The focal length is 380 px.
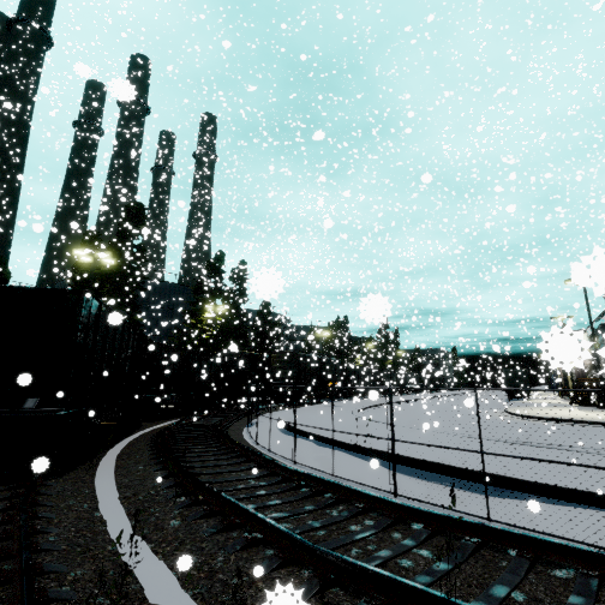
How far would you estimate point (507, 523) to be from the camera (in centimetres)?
616

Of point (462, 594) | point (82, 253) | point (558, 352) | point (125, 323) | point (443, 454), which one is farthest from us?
point (82, 253)

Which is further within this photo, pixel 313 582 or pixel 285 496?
pixel 285 496

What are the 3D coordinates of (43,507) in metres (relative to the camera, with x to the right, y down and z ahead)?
(-4.41, 3.47, 7.04)

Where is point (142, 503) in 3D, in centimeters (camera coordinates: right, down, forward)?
(-293, 367, 749)

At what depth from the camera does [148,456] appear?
461 inches

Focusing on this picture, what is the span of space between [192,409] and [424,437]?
2041cm

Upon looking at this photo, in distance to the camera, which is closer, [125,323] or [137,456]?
[137,456]

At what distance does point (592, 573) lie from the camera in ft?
13.8

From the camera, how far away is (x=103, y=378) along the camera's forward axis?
42.0 feet

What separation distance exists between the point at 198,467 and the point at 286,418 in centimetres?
1399

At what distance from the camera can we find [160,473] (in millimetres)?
9581

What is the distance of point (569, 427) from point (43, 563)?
23.9 m

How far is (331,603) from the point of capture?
3.95 meters

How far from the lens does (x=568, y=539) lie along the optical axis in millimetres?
5532

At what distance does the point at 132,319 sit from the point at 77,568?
36105 mm

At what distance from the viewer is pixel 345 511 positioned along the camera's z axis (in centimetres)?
651

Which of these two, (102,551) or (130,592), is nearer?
(130,592)

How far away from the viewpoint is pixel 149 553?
5427 millimetres

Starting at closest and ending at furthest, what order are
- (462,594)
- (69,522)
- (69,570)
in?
(462,594), (69,570), (69,522)

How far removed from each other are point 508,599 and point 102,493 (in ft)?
24.9

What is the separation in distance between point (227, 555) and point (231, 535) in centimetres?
60

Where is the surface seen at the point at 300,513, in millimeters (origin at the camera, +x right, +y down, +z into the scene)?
(-12, 3436, 6591)
